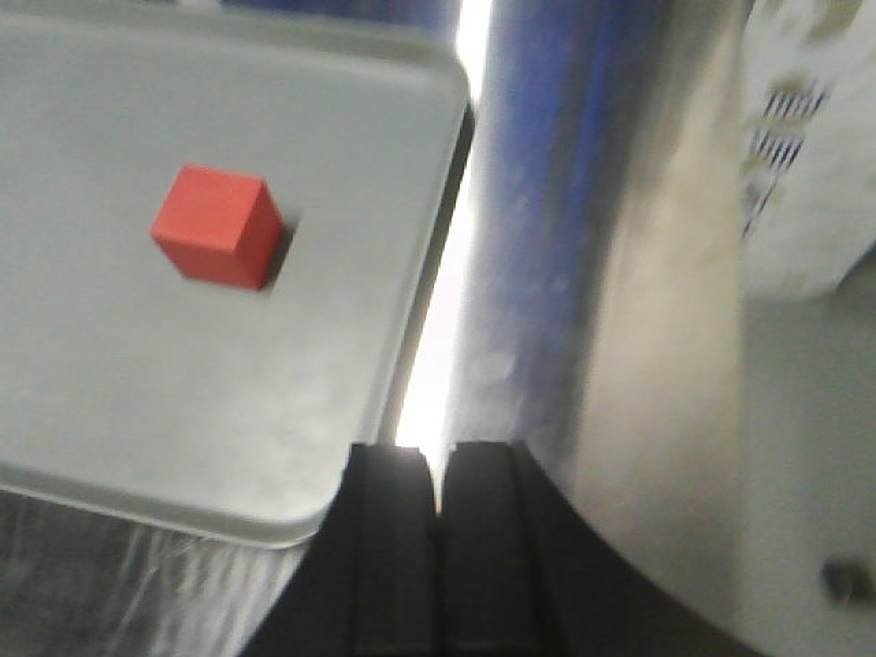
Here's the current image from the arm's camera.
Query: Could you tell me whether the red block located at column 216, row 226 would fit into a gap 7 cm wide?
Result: Yes
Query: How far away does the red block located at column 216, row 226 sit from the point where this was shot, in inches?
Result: Its depth is about 10.6 in.
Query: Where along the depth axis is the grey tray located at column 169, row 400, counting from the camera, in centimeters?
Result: It's about 27.8 cm away.
